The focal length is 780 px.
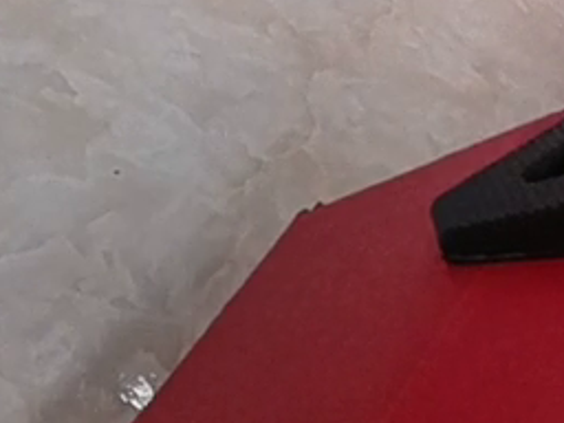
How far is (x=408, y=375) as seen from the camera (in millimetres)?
97

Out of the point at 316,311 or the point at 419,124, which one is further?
the point at 419,124

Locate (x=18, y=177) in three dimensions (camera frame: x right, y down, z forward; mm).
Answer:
(-76, -10, 216)

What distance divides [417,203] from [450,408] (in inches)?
2.33

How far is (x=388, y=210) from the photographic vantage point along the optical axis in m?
0.149

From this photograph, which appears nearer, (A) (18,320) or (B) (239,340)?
(B) (239,340)

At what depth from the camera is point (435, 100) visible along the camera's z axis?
301mm

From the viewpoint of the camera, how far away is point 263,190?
0.241m

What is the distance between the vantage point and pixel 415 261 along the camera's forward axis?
12.3 centimetres

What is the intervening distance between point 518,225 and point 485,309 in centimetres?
1.3

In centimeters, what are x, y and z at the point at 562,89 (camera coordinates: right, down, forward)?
(13.0, -5.6, 34.1)

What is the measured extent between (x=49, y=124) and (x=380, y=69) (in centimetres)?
13.4

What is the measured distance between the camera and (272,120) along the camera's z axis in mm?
263

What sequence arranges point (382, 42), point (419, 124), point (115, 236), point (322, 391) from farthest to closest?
1. point (382, 42)
2. point (419, 124)
3. point (115, 236)
4. point (322, 391)

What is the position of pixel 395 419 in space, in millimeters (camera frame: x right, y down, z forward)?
(14, 25, 91)

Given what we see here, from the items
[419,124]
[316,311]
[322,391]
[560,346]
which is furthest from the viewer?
[419,124]

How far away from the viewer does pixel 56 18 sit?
268 millimetres

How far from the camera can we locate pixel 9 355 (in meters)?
0.179

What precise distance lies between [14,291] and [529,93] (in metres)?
0.236

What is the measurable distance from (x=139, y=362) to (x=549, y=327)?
12.2 centimetres

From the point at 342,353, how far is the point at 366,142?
0.165 metres

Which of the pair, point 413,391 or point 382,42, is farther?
point 382,42

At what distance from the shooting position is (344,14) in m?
0.324
